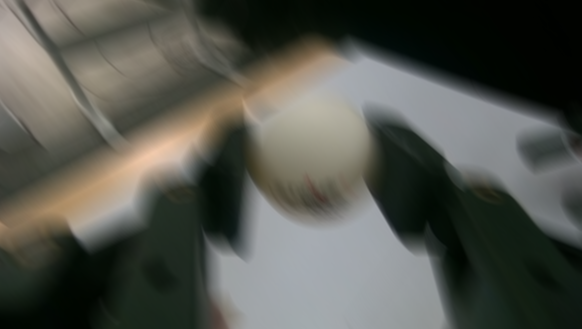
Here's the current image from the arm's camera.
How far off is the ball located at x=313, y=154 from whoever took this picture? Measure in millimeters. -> 92 millimetres, roughly.
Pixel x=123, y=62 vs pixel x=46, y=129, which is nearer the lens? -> Pixel x=46, y=129, I think.
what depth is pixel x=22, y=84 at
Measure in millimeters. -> Roughly 1807 millimetres from the viewpoint.
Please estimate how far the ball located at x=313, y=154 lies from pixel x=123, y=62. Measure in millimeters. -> Looks like 2284 millimetres.
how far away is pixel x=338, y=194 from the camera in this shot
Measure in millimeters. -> Roughly 96 millimetres.
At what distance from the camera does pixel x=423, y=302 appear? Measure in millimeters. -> Roughly 272 millimetres from the viewpoint.
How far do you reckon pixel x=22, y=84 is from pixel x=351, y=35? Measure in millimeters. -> 1975 millimetres or so.
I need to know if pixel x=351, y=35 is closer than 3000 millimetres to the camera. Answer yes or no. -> Yes
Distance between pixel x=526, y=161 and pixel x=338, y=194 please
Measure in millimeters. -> I get 324 millimetres.
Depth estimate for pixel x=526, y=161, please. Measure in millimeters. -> 315 millimetres, roughly.
